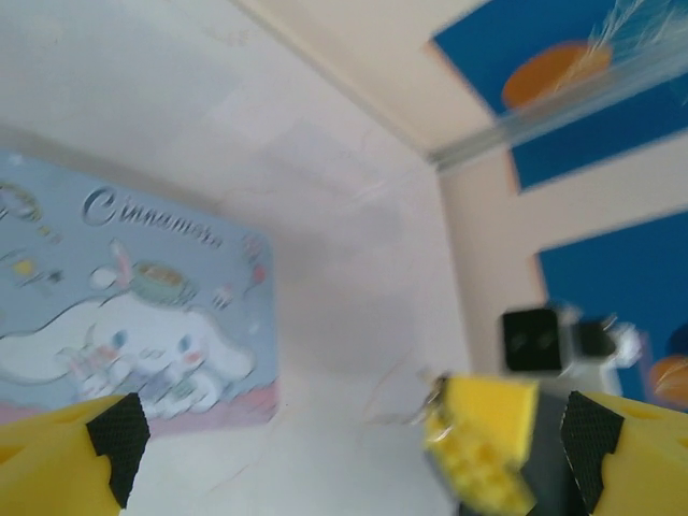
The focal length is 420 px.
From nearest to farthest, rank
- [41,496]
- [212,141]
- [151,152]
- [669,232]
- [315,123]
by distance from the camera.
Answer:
[41,496] → [151,152] → [212,141] → [315,123] → [669,232]

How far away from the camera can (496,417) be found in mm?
172

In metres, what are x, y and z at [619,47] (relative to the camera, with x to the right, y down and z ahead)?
(0.419, -0.319, 0.637)

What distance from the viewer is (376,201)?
600mm

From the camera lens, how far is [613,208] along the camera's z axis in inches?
25.74

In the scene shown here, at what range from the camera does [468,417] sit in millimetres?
172

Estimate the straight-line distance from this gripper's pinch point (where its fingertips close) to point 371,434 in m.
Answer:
0.382

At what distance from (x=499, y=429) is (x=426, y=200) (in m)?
0.601

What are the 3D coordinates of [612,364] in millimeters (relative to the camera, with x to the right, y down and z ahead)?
(152, 61, 238)

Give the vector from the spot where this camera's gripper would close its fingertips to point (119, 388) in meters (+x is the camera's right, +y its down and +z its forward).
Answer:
(-0.107, 0.027, 0.103)

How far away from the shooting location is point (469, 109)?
2.410 ft

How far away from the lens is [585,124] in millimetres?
713

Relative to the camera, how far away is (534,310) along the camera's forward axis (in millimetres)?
255

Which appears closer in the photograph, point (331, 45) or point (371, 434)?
point (371, 434)

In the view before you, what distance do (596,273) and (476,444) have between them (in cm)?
58.0

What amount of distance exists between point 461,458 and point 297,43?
0.545 metres

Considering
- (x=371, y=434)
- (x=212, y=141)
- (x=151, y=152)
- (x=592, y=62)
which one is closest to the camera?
(x=151, y=152)

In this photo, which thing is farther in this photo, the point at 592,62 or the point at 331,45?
the point at 592,62

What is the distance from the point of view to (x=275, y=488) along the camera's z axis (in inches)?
13.17

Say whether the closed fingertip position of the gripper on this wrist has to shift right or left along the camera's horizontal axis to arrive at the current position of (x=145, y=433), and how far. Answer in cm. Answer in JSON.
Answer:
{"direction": "left", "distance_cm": 4.7}

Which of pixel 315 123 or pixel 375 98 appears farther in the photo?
pixel 375 98

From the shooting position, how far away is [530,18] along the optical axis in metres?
0.574

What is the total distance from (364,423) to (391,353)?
0.336ft

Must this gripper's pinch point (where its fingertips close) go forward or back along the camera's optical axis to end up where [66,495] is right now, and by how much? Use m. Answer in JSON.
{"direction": "back", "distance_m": 0.023}

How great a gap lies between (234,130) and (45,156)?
18.0 cm

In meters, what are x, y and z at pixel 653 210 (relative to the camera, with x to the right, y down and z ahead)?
(0.456, -0.070, 0.619)

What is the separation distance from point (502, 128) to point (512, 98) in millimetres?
68
